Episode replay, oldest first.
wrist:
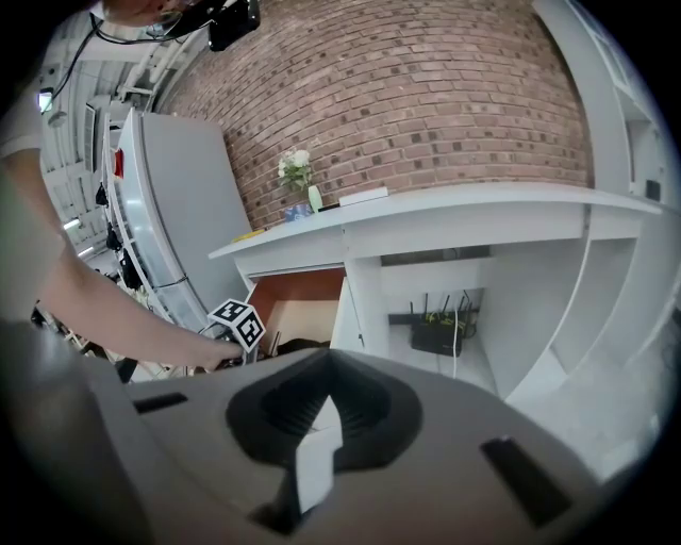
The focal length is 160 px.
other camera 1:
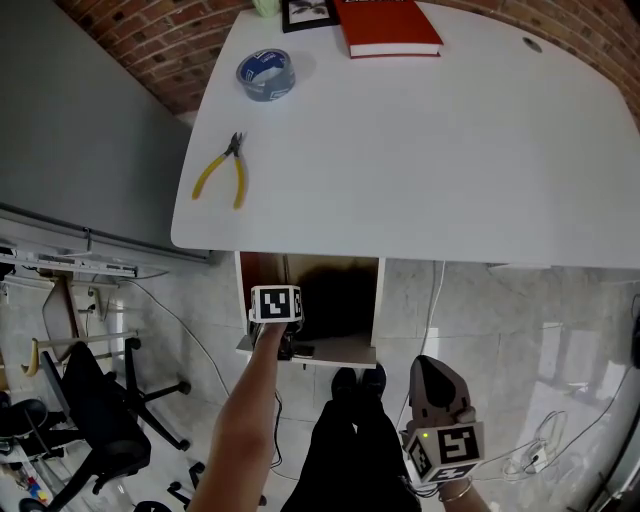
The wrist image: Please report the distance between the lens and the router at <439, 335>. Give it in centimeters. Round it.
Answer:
approx. 73 cm
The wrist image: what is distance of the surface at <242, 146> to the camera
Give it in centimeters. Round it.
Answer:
approx. 71 cm
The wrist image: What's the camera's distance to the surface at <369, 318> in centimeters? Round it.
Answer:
approx. 41 cm
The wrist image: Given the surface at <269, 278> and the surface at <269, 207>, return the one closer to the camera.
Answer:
the surface at <269, 278>
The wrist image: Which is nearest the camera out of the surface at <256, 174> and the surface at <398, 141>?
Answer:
the surface at <398, 141>
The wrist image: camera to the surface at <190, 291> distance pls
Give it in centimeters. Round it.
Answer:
approx. 53 cm
